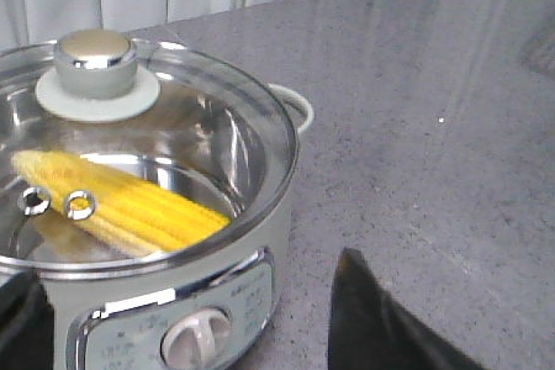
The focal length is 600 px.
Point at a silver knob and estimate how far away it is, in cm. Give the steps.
Pixel: (94, 58)
Opposite edges: (54, 64), (136, 64)
Size in the image = 136 - 54 = 82 px
True size ≈ 4.3 cm
Depth = focal length × true size / size in the image = 600 × 4.3 / 82 = 31.5 cm
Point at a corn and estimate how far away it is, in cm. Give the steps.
Pixel: (139, 218)
Opposite edges: (98, 238), (127, 173)
Size in the image = √((127 - 98)² + (238 - 173)²) = 71 px
True size ≈ 4.6 cm
Depth = focal length × true size / size in the image = 600 × 4.6 / 71 = 38.9 cm
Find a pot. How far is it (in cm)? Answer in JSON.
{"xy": [153, 305], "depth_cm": 28.5}
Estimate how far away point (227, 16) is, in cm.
84.5
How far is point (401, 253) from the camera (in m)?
0.488
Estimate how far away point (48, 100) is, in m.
0.329
